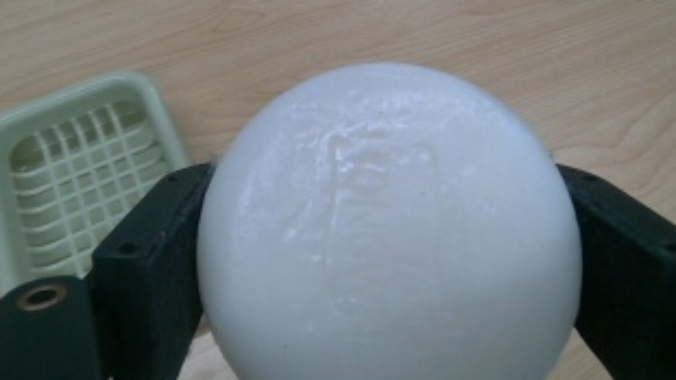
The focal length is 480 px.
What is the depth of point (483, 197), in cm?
7.3
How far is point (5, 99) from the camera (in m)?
0.256
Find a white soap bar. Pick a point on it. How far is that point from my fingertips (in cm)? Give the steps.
Where the fingertips would meet: at (365, 197), depth ≈ 11.4 cm
White soap bar: at (391, 250), depth ≈ 7.0 cm
Forward = object depth - fingertip depth = 7.0 - 11.4 = -4.4 cm
Right of the fingertips ≈ 0.0 cm
Down from the fingertips ≈ 0.5 cm
Distance = √(forward² + right² + down²) = √((-4.4)² + 0.0² + 0.5²) = 4.4 cm
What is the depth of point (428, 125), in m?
0.076
